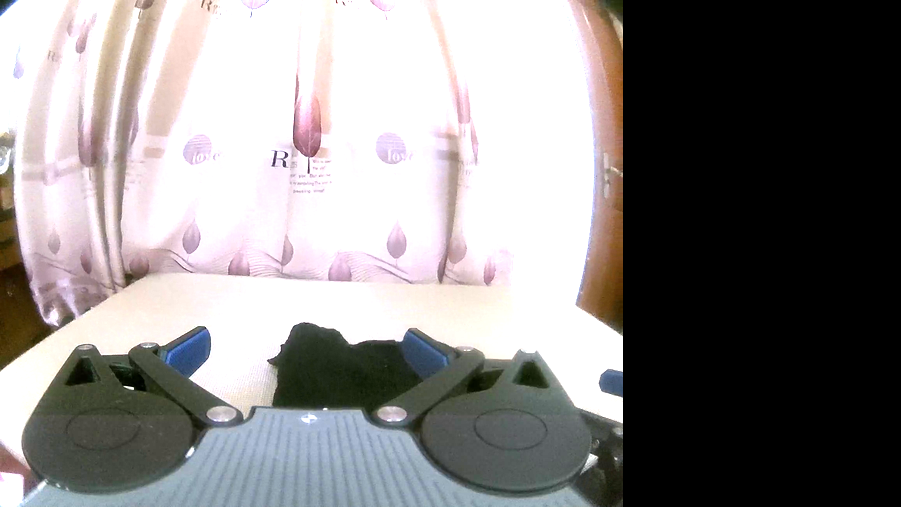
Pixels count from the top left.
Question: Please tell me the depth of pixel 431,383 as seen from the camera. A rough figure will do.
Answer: 0.07 metres.

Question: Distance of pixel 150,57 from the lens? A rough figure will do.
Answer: 0.50 metres.

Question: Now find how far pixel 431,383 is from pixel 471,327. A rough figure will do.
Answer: 0.49 metres.

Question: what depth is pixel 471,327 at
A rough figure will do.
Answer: 0.47 metres.

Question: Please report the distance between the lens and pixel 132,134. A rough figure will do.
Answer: 0.54 metres.

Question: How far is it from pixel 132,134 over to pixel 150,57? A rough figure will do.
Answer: 0.20 metres.

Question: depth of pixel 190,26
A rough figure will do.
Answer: 0.52 metres.

